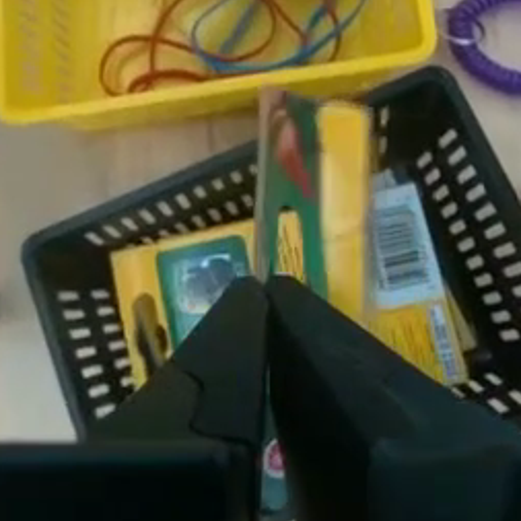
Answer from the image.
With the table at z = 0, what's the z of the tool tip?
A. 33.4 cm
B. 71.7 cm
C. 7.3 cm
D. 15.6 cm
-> D.
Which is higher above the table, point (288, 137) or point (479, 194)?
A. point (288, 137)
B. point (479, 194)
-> A.
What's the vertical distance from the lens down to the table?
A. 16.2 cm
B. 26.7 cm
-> B.
